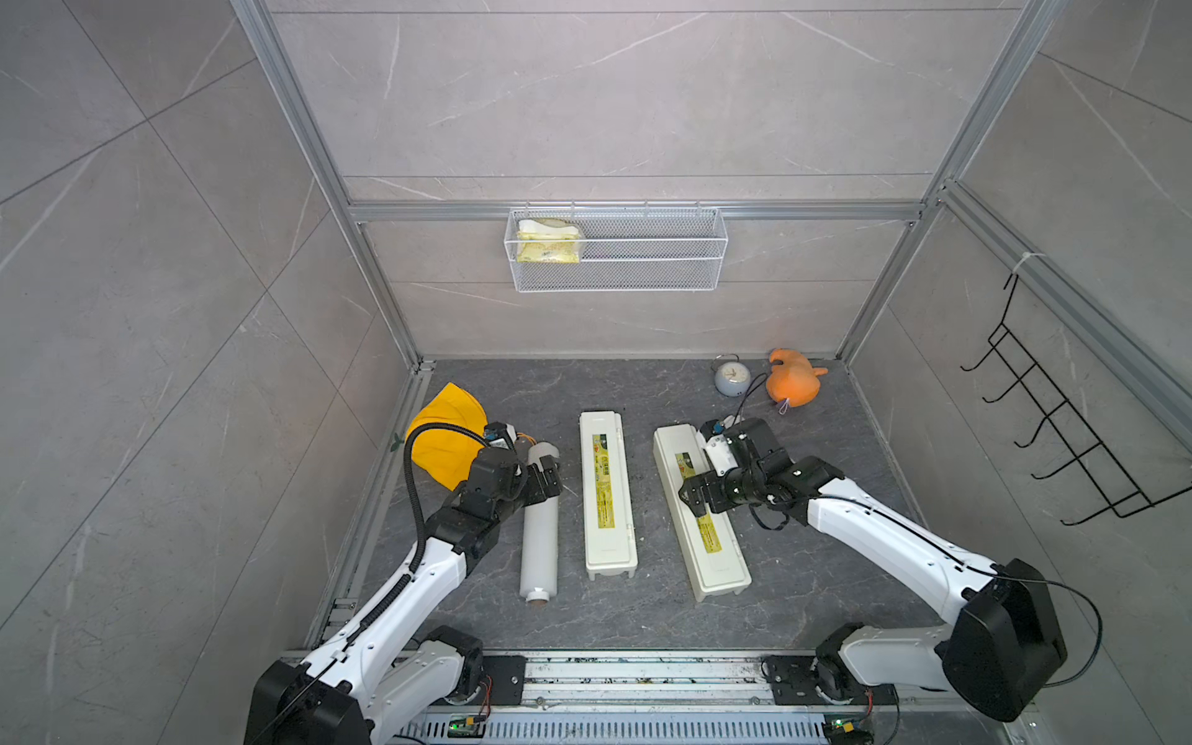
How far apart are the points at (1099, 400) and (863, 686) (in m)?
0.526
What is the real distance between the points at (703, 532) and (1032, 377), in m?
0.593
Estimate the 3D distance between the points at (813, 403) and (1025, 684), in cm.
73.9
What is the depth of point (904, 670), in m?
0.548
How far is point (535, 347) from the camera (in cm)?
123.8
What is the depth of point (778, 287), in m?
1.086
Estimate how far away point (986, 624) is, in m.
0.399
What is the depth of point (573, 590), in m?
0.846
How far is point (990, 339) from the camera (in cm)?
80.2
